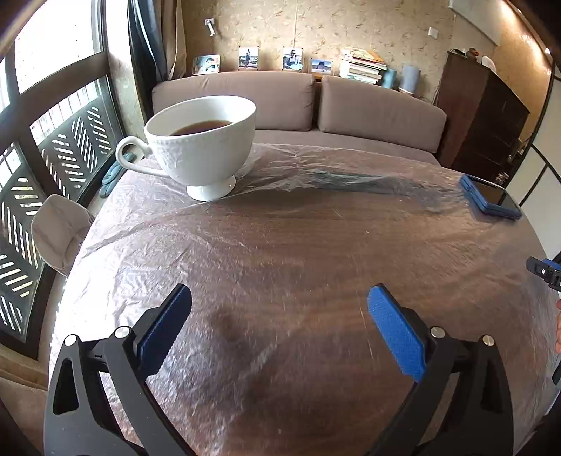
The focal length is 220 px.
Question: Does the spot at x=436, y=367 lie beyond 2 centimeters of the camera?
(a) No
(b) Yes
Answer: b

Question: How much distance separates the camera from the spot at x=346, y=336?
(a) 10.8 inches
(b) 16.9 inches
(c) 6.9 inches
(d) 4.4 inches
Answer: d

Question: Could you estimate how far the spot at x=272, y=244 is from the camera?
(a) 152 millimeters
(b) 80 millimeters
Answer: a

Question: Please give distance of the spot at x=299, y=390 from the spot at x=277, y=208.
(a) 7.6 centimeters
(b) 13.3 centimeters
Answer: b

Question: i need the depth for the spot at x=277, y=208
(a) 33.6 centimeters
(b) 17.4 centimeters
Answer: b

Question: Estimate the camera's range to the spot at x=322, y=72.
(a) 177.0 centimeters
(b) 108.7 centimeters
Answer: b

